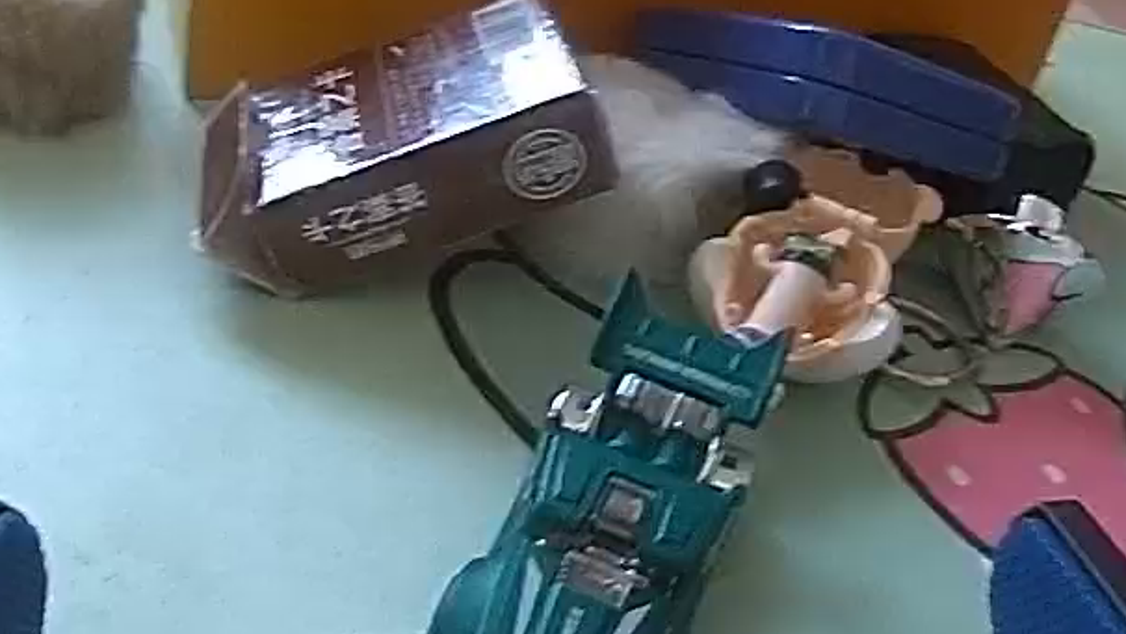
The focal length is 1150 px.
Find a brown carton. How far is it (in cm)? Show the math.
Pixel: (407, 170)
Endpoints: (197, 227), (591, 86)
Size in the image = √((591 − 197)² + (227 − 86)²) = 418 px
Physical size ≈ 6.4 cm
Distance from the camera = focal length × physical size / size in the image = 1150 × 6.4 / 418 = 17.6 cm
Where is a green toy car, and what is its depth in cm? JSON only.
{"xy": [602, 579], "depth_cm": 11.7}
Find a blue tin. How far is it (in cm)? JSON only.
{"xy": [816, 95], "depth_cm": 20.1}
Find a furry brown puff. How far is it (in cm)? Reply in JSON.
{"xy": [26, 30], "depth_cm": 19.3}
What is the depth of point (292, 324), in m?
0.176
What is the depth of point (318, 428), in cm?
15.8
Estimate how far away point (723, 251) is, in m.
0.188
